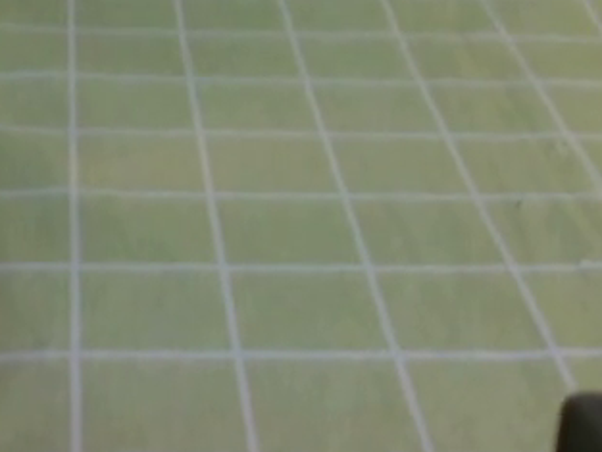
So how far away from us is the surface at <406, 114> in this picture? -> 57.8 centimetres.
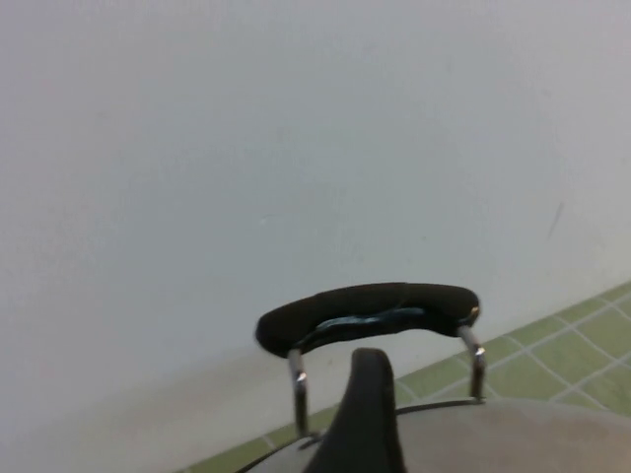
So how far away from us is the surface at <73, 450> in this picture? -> 30.1 centimetres.
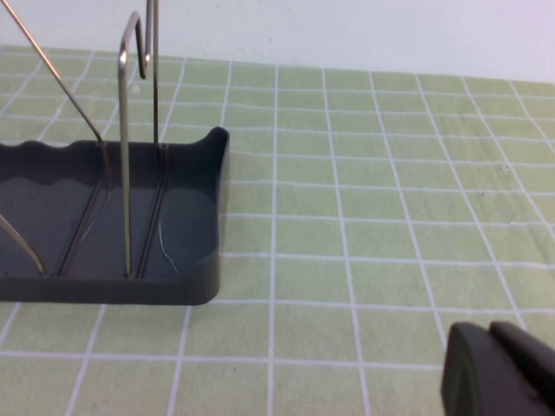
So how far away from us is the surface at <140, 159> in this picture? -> 47.4 centimetres.
